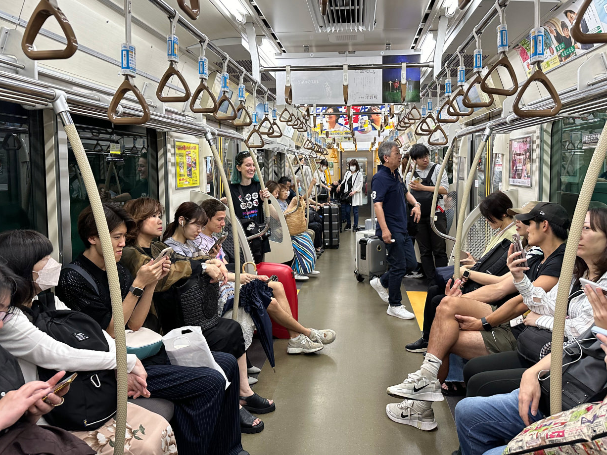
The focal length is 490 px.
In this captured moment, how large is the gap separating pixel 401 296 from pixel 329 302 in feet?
2.90

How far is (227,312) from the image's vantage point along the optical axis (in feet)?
11.8

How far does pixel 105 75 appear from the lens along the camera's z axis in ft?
11.4

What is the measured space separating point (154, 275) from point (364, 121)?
1340 cm

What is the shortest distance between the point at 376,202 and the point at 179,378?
326 centimetres

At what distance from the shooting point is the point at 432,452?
265 centimetres

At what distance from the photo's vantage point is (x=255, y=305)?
352cm

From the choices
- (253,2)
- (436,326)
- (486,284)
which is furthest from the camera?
(253,2)

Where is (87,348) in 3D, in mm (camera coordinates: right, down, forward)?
(-825, 465, 1916)

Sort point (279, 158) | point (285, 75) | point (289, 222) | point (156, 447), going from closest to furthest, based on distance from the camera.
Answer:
point (156, 447) → point (285, 75) → point (289, 222) → point (279, 158)

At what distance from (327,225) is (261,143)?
5132 mm

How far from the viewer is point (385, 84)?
219 inches

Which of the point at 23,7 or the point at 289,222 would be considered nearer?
the point at 23,7

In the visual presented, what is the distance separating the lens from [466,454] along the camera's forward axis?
209cm

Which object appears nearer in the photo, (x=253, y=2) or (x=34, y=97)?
(x=34, y=97)

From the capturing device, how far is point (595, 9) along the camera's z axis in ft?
9.69

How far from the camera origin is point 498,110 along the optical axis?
5.21 m

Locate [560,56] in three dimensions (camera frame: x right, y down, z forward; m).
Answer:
(1.95, -1.30, 3.67)

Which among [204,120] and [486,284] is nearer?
[486,284]

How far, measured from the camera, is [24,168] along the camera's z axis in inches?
109

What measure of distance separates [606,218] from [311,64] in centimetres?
409

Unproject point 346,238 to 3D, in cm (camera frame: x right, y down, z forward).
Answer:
(103, 26, 1168)

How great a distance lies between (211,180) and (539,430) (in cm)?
495
